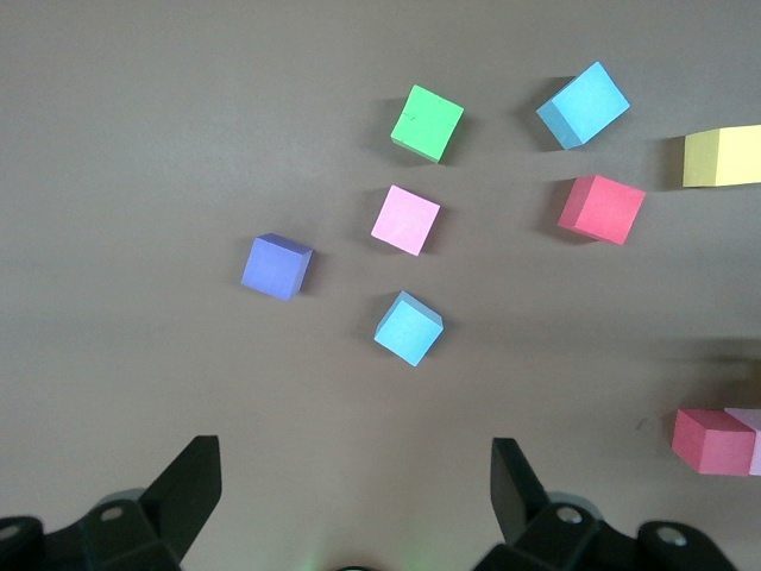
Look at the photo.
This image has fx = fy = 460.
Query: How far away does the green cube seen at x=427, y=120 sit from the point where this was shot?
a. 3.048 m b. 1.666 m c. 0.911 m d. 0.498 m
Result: d.
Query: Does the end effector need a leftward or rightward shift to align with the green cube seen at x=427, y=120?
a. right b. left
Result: a.
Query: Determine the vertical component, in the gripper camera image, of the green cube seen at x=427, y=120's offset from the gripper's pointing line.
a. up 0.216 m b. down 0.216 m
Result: a.
